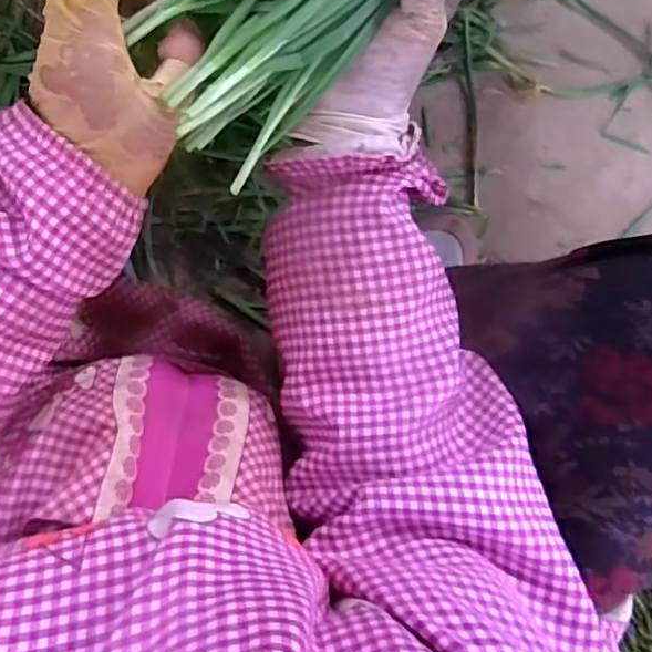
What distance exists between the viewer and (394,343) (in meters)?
0.36

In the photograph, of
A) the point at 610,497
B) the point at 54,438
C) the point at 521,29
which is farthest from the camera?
the point at 521,29

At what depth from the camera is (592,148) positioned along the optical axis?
2.481ft

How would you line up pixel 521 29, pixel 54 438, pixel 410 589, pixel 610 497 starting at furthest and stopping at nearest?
1. pixel 521 29
2. pixel 610 497
3. pixel 54 438
4. pixel 410 589

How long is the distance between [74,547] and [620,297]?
0.29 meters

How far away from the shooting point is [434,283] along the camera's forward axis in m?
0.37

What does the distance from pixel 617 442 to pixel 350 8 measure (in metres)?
0.25

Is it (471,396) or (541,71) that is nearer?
(471,396)

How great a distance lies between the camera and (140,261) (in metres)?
0.67

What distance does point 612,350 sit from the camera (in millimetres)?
370

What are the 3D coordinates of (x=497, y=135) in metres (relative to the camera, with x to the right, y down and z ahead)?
(0.179, -0.204, 0.729)

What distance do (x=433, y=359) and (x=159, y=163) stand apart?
172 mm

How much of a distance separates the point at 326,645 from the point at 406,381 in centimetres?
13.3

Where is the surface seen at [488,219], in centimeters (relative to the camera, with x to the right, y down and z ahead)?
(17.0, -11.7, 74.3)

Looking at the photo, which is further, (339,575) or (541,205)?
(541,205)

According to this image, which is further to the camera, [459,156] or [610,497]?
[459,156]

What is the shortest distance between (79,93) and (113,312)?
20.4 cm

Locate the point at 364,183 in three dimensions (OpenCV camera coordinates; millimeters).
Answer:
(19, -74, 348)

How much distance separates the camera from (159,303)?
48.8 centimetres

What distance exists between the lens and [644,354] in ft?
1.19

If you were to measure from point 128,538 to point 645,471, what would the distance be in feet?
0.81

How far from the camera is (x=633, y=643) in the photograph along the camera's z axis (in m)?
0.66

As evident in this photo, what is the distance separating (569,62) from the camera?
2.401 feet
